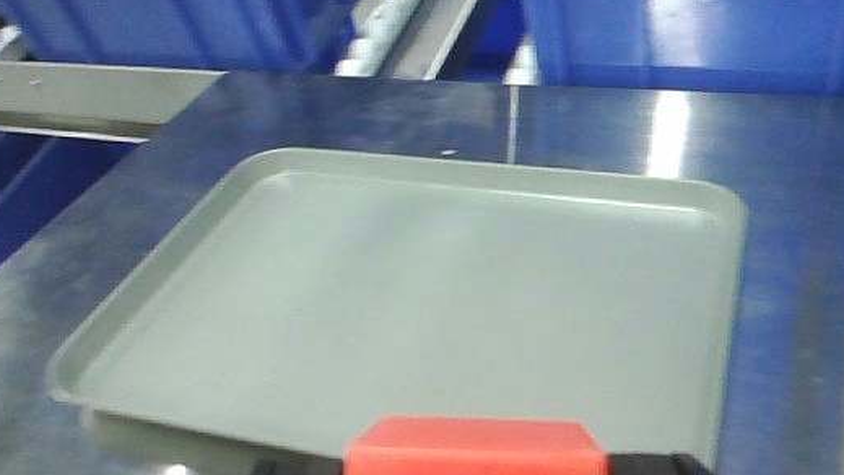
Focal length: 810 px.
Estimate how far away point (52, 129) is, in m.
0.812
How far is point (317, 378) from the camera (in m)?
0.407
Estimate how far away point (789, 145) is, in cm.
51.1
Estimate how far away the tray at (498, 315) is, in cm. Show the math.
True span ~ 33.1 cm
Edge pixels: (119, 286), (729, 334)
Span in the image = sqrt((729 - 119)**2 + (334 - 286)**2) = 612 px
Depth = focal length * true span / span in the image = 810 * 33.1 / 612 = 43.8 cm
